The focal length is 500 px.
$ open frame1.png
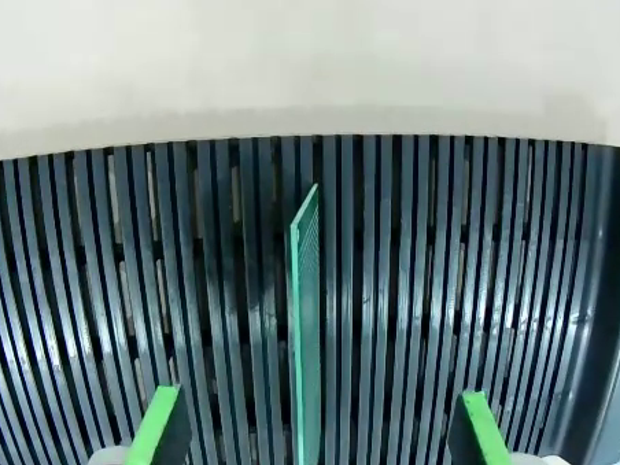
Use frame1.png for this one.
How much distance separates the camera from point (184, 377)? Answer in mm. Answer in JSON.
{"answer_mm": 198}
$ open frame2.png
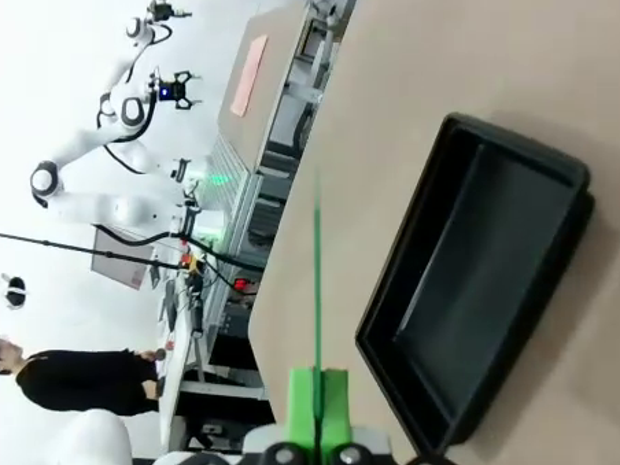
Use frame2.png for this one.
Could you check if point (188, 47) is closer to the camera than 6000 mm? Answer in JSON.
{"answer": true}
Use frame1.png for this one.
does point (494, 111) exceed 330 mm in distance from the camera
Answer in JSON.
{"answer": false}
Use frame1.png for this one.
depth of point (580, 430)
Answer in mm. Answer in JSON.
{"answer_mm": 227}
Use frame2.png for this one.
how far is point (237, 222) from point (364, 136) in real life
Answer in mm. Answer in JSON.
{"answer_mm": 1209}
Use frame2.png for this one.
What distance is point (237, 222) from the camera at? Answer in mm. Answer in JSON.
{"answer_mm": 1676}
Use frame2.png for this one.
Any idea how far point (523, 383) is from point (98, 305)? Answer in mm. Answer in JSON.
{"answer_mm": 3410}
